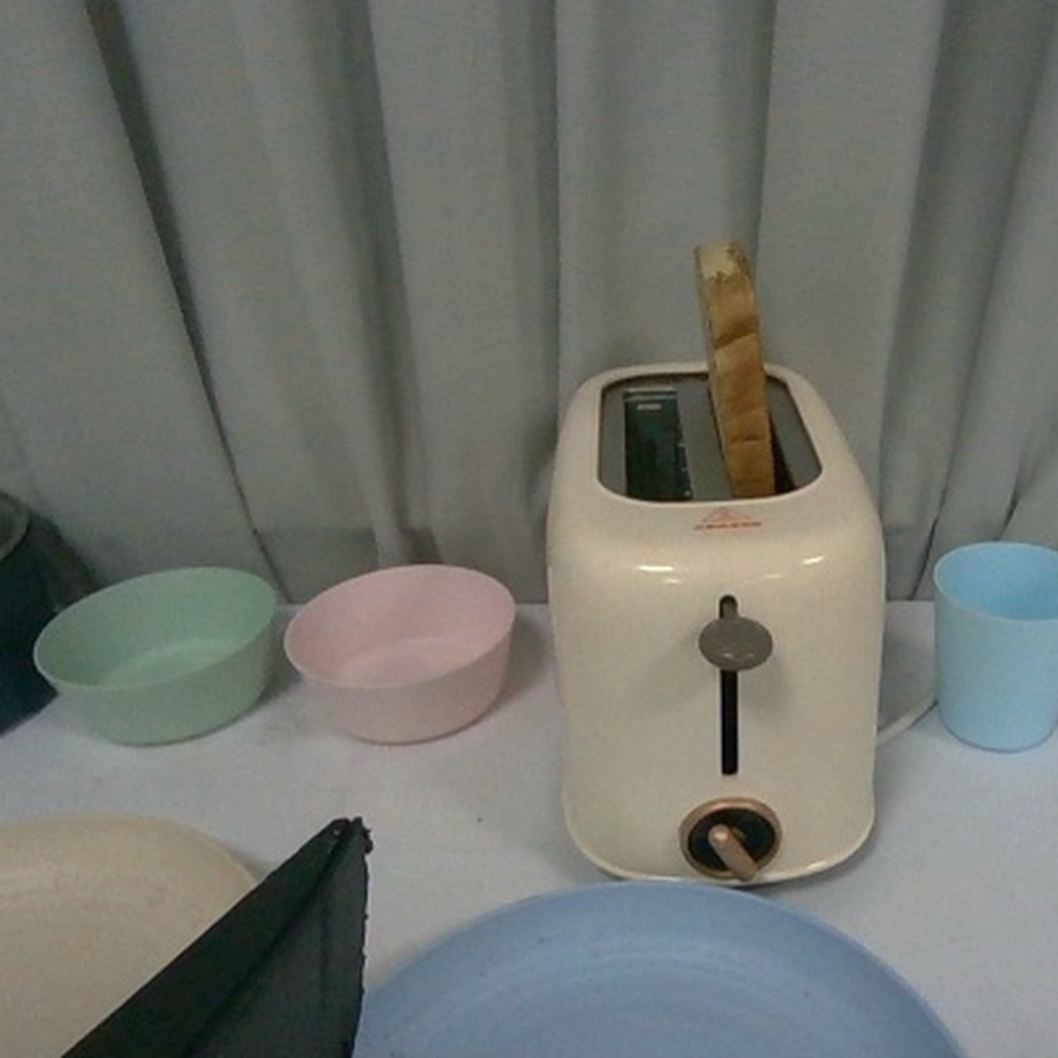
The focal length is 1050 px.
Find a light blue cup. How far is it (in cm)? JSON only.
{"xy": [991, 631], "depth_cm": 47.1}
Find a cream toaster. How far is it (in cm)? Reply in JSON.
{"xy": [715, 618], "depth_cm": 35.9}
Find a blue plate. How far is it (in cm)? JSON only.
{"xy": [610, 1043], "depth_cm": 36.6}
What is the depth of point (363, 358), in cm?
52.7
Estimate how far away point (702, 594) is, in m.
0.358
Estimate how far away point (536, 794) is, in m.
0.491
